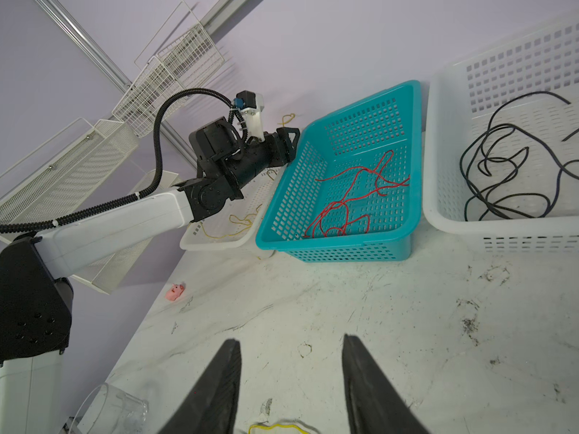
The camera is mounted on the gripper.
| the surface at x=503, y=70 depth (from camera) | 39.4 cm |
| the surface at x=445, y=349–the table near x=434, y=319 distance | 3.2 cm |
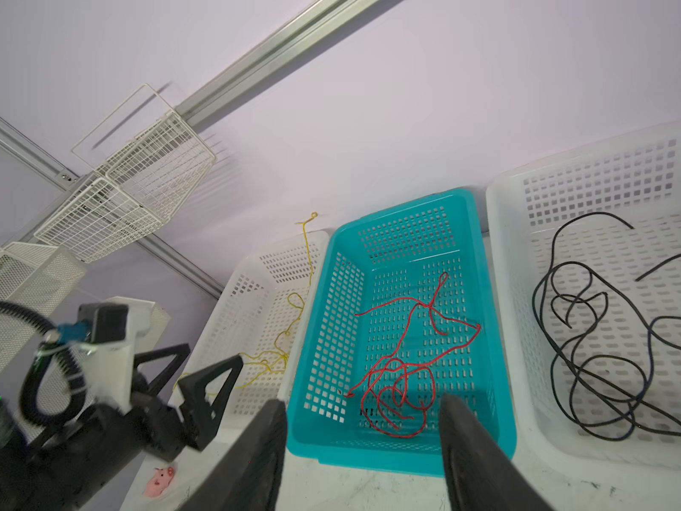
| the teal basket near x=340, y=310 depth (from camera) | 49.3 cm |
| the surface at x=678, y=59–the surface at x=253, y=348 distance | 76.8 cm |
